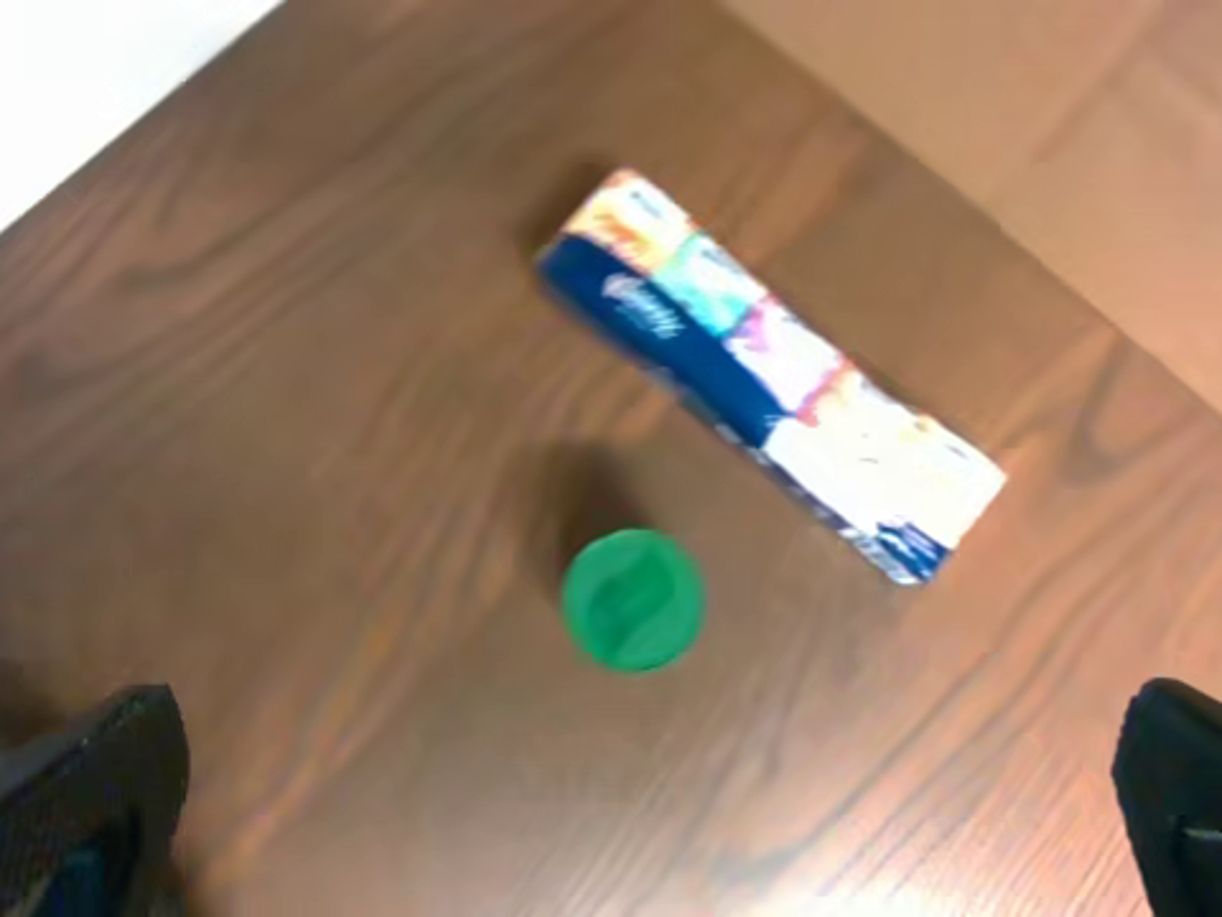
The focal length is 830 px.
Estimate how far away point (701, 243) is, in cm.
44.6
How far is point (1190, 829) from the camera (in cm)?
8.4
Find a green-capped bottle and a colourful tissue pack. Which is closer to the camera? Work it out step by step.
Green-capped bottle: at (630, 599), depth ≈ 38.1 cm
Colourful tissue pack: at (765, 373), depth ≈ 43.2 cm
Compare the depths: 38.1 < 43.2
Answer: green-capped bottle
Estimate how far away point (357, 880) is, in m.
0.43
